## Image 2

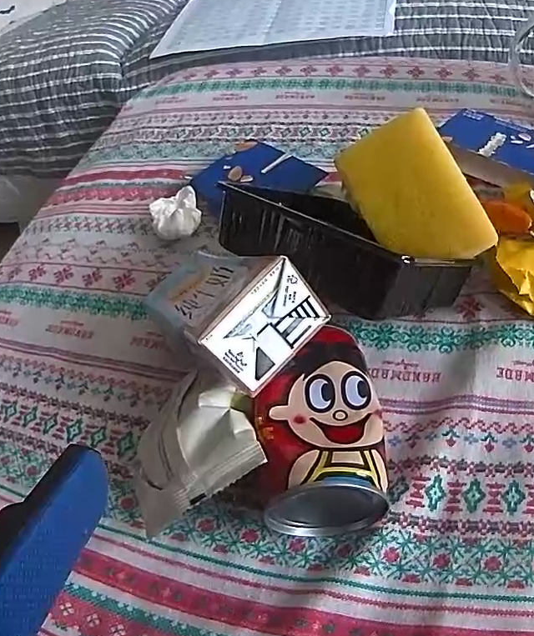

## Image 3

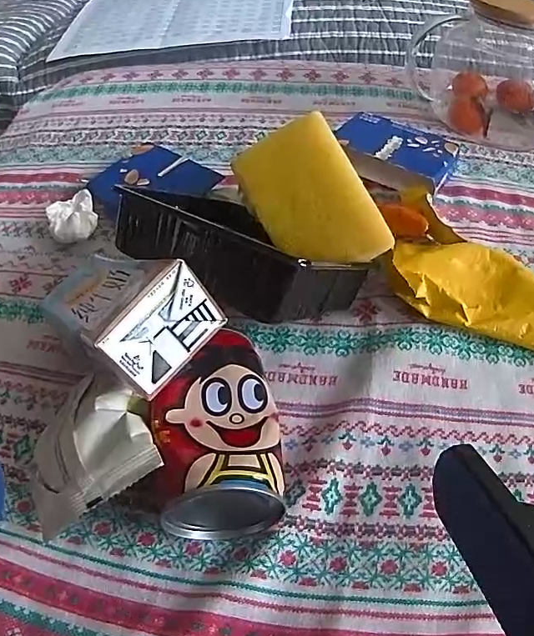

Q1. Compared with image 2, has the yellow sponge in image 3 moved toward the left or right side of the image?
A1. Left.

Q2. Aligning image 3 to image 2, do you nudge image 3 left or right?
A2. Right.

